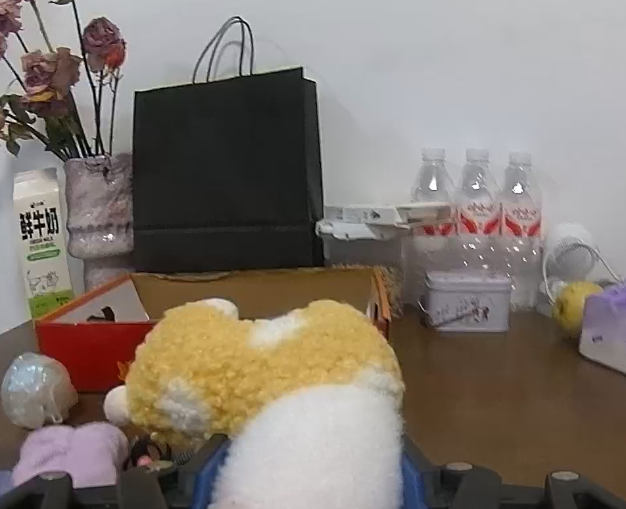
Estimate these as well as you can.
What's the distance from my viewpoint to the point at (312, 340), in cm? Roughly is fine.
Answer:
14 centimetres or so.
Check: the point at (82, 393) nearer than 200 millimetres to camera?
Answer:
No
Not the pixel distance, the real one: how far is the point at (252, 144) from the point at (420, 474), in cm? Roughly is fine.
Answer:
That's roughly 55 centimetres.
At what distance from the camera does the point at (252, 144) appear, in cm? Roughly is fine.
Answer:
Depth: 60 centimetres.
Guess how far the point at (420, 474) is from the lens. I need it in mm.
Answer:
Estimated at 99 millimetres.
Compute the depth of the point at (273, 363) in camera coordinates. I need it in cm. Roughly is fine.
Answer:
The point at (273, 363) sits about 14 centimetres away.
